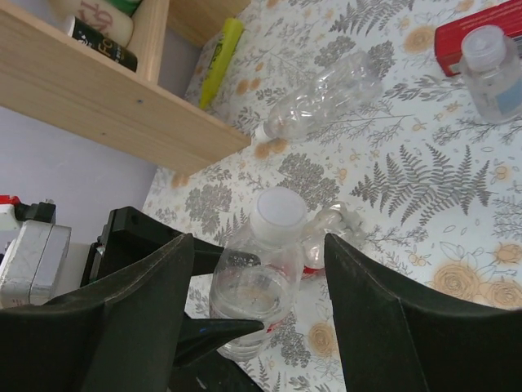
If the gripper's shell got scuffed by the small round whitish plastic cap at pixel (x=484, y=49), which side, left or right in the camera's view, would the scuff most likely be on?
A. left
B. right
B
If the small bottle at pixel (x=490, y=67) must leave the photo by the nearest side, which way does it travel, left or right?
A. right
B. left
A
